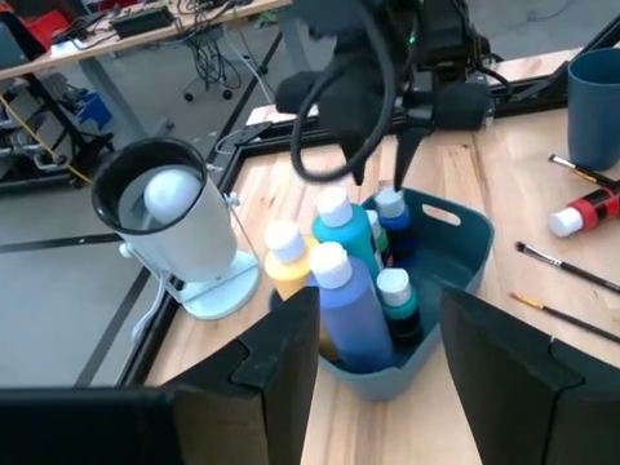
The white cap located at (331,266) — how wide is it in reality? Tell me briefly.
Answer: Around 27 mm across.
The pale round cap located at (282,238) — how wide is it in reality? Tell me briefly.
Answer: 27 mm
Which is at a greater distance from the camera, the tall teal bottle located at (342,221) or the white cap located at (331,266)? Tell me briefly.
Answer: It's the tall teal bottle.
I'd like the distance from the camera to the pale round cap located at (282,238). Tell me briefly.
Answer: I'd say 323 mm.
